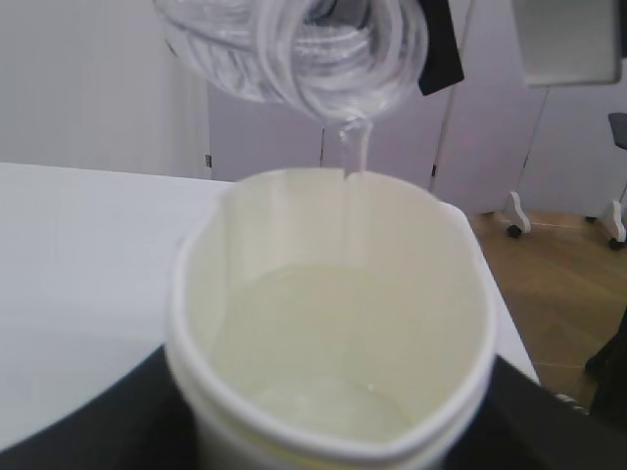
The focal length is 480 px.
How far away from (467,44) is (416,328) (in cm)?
158.1

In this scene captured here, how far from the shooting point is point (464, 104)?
1624 millimetres

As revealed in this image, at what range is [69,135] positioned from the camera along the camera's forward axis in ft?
2.632

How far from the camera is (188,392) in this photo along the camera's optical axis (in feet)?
0.278

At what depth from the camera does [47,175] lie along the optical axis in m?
0.512

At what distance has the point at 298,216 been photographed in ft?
0.423

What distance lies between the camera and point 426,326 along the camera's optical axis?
4.35 inches

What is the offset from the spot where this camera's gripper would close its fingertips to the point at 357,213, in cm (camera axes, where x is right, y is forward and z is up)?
(0.9, 0.9, 3.3)

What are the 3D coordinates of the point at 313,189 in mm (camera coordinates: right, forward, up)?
(0, 128, 8)

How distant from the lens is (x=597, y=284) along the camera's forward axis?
165.7 centimetres

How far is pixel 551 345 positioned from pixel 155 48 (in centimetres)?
129.7

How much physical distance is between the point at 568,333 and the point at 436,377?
5.040 feet

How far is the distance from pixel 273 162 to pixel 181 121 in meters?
0.400

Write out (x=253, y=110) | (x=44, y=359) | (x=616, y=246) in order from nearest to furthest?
(x=44, y=359), (x=253, y=110), (x=616, y=246)

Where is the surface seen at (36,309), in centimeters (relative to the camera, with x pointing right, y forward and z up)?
(-19.1, 33.6, -6.3)

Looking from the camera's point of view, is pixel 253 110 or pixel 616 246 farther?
pixel 616 246

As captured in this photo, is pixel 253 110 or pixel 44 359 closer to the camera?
pixel 44 359

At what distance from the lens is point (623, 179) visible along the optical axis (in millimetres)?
1884

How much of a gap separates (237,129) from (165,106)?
0.391 metres

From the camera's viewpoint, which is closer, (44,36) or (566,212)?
(44,36)

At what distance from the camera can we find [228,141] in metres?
1.563

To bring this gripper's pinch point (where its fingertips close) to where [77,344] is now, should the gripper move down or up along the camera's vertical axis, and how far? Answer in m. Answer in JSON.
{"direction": "down", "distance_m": 0.049}

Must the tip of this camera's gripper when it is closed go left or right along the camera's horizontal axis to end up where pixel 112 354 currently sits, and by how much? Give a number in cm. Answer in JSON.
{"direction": "left", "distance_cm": 12.9}

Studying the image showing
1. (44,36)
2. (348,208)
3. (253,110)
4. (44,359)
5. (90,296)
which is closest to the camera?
(348,208)

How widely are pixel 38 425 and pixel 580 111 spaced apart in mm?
1869

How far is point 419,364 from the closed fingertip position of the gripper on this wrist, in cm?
2.4

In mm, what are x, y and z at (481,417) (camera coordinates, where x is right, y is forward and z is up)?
(27, 77, -31)
